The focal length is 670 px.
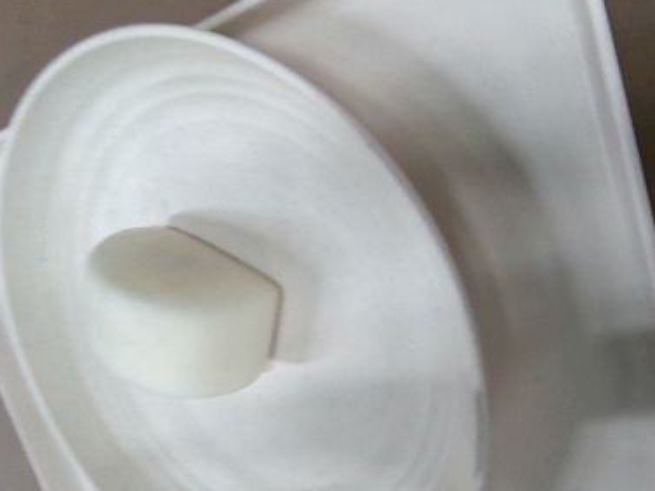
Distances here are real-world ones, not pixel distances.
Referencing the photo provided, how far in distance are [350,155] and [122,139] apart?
0.10 meters

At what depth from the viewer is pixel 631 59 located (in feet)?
0.49

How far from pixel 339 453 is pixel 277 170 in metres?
0.10

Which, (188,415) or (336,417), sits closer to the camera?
(336,417)

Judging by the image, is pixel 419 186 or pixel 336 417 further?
pixel 336 417

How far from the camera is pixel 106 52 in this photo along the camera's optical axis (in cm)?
22.0

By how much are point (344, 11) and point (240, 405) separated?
0.482 ft

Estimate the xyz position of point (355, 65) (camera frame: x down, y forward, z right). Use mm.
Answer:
(-50, 189, 8)

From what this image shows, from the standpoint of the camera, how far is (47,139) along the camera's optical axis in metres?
0.26

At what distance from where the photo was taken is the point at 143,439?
30.0 cm

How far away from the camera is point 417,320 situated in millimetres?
199

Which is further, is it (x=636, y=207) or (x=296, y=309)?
(x=296, y=309)

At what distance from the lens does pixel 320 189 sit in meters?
0.21

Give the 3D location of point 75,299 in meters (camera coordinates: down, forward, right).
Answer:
(0.023, 0.291, -0.103)

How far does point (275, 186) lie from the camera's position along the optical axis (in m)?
0.22

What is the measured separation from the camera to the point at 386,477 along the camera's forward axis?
223mm

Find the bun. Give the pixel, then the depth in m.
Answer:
(183, 309), 0.204 m
